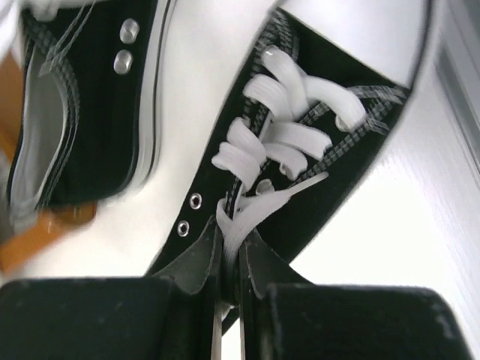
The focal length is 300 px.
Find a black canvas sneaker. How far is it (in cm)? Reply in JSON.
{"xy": [88, 142], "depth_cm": 15.5}
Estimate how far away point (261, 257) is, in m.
0.090
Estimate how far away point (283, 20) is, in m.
0.139
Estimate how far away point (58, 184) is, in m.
0.149
